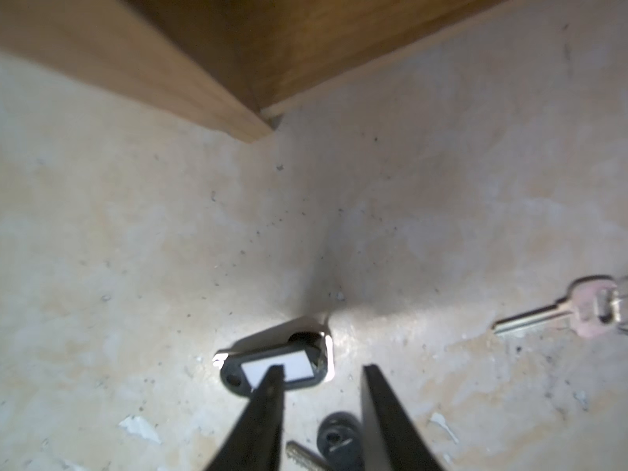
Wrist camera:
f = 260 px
How far into the scene is the surface at 533,118, counting from the camera?

The camera is 4.0 inches from the surface at 533,118.

Between the surface at 535,363 and the surface at 488,79, which is nearer the lens?

I'd say the surface at 488,79.

Looking at this photo, what's the depth of the tabletop at 90,265?

4.4 inches, roughly.

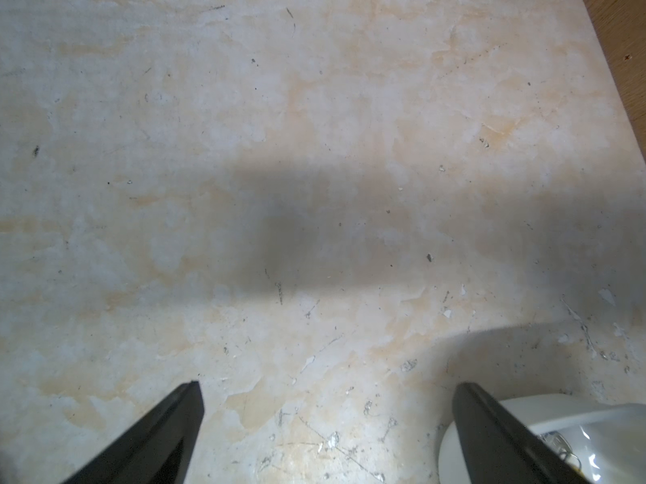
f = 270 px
How far into the scene is the surface at 170,152, counting from the camera?

The camera is 9.0 inches from the surface at 170,152.

Between the surface at 498,168 and the surface at 103,218, which is nearer the lens?

I'd say the surface at 103,218.

Looking at this photo, what's the depth of the table at 251,126?

9.4 inches, roughly.

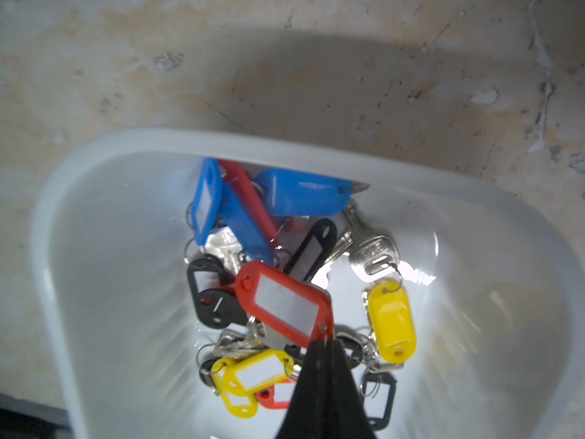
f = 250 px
How far into the scene is the surface at 40,234, counting from the camera?

The camera is 3.1 inches from the surface at 40,234.

Between the surface at 357,136 and the surface at 216,277, which is nearer the lens?

I'd say the surface at 357,136.

Looking at this photo, what's the depth of the surface at 413,336?

5.2 inches, roughly.

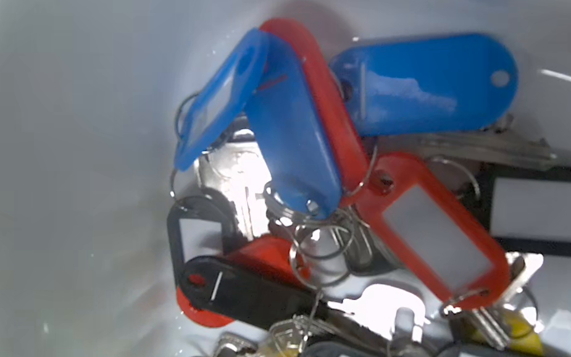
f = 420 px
How far into the scene is the surface at 467,23, counting from the camera?

The camera is 3.9 inches from the surface at 467,23.

Between the surface at 462,283 and the surface at 358,320, which is nearer the lens?

I'd say the surface at 462,283.

Looking at this photo, what's the depth of the surface at 492,60?

3.8 inches, roughly.

